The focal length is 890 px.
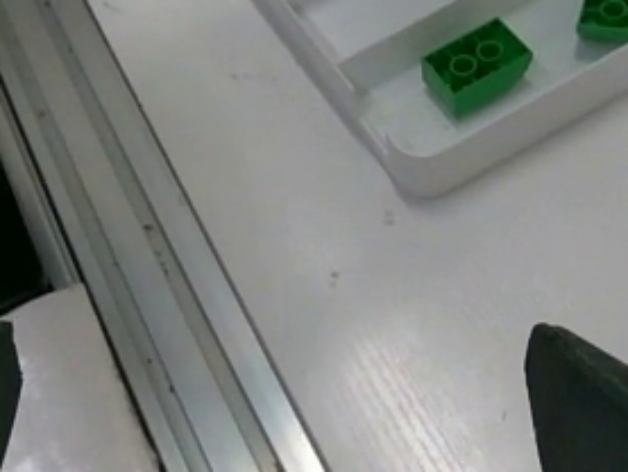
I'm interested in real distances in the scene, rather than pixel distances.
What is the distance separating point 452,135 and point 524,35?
0.076m

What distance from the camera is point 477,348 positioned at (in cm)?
39.9

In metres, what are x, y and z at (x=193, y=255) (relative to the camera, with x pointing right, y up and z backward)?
(-0.062, -0.010, -0.456)

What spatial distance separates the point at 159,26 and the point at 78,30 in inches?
2.21

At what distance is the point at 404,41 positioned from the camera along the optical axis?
1.530 ft

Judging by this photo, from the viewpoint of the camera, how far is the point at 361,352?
1.342ft

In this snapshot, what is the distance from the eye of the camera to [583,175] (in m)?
0.434

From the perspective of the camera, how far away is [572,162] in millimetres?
439

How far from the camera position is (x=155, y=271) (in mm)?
459

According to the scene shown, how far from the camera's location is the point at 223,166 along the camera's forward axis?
0.478 metres

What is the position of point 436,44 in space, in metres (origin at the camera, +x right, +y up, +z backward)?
(0.065, 0.103, -0.477)

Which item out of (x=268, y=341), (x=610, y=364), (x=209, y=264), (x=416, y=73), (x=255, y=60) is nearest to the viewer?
(x=610, y=364)

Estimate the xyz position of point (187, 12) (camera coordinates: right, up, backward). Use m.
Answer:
(-0.078, 0.137, -0.543)

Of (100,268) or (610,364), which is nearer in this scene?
(610,364)

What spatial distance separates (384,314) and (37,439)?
171 mm

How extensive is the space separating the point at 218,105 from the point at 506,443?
0.800 ft

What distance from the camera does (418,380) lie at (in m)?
0.398

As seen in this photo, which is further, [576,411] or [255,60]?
[255,60]

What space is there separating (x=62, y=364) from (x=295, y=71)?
205 millimetres

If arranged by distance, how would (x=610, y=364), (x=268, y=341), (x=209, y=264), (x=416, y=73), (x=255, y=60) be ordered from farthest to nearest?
1. (x=255, y=60)
2. (x=416, y=73)
3. (x=209, y=264)
4. (x=268, y=341)
5. (x=610, y=364)

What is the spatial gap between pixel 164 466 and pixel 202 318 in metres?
0.074

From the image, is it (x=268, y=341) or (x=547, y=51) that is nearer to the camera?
(x=268, y=341)

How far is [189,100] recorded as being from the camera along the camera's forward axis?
50.6 centimetres
